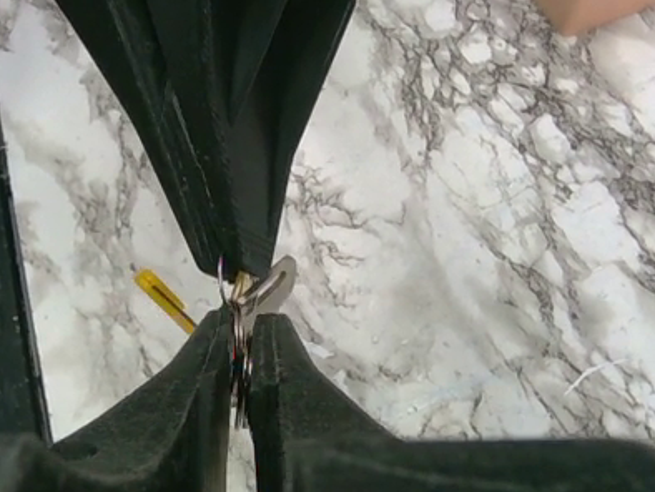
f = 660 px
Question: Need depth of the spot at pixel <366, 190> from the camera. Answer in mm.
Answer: 441

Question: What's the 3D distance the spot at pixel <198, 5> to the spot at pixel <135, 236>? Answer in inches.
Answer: 13.4

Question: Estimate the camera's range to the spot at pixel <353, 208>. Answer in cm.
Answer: 43.6

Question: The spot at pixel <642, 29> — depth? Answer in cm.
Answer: 48.4

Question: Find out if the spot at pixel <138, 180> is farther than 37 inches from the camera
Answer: No.

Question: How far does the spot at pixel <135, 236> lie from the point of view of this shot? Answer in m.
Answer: 0.440

